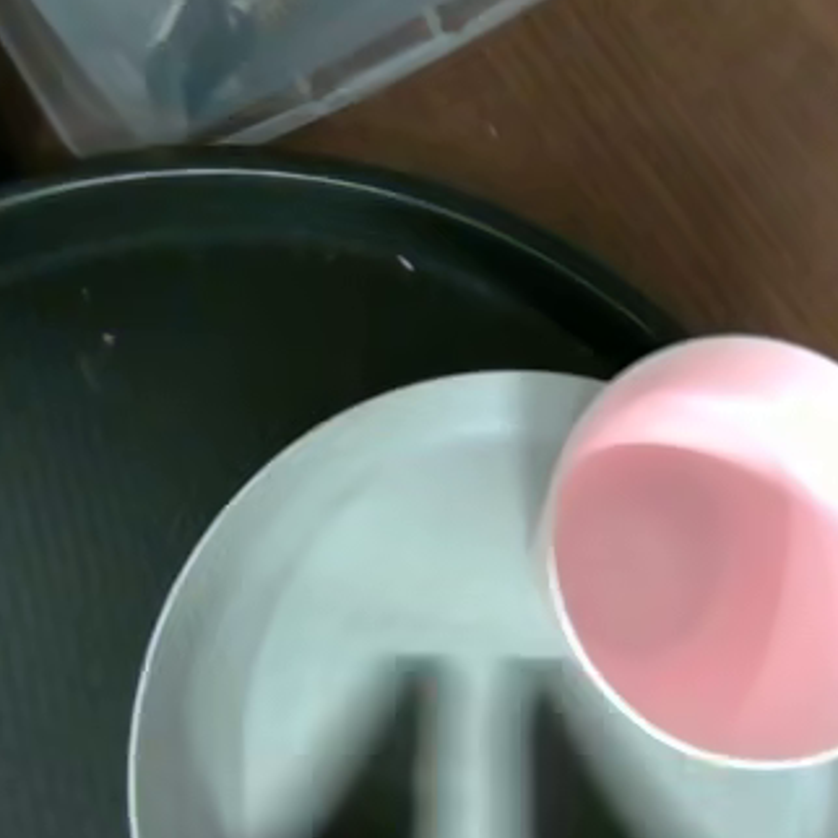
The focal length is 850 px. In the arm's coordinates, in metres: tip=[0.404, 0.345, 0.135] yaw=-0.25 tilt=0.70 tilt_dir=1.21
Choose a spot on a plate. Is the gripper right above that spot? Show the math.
Plate: at (360, 581)
Spot straight below the gripper: (423, 652)
Error right in the image ≈ -0.017 m
Error up in the image ≈ 0.018 m
Image right, in the arm's axes = (cos(yaw), sin(yaw)) = (cos(-0.25), sin(-0.25)) = (0.969, -0.247)
Image up, in the arm's axes = (-sin(yaw), cos(yaw)) = (0.247, 0.969)
Move = error right · image right + error up · image up = -0.017 · (0.969, -0.247) + 0.018 · (0.247, 0.969) = (-0.012, 0.022) m
Goal = tip + move = (0.404, 0.345) + (-0.012, 0.022) = (0.392, 0.367) m
Length of the move = √((-0.012)² + 0.022²) = 0.025 m
Lined up (within 0.02 m)? 0.025 ≥ 0.02, so no
